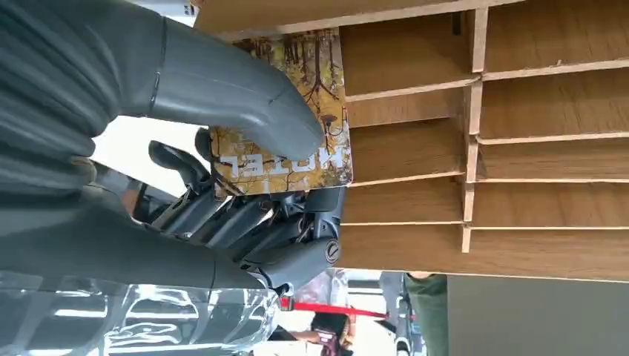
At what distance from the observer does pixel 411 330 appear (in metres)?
2.070

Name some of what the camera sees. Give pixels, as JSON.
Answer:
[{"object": "glossy rectangular card", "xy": [331, 100]}]

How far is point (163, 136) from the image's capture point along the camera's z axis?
14.69 inches
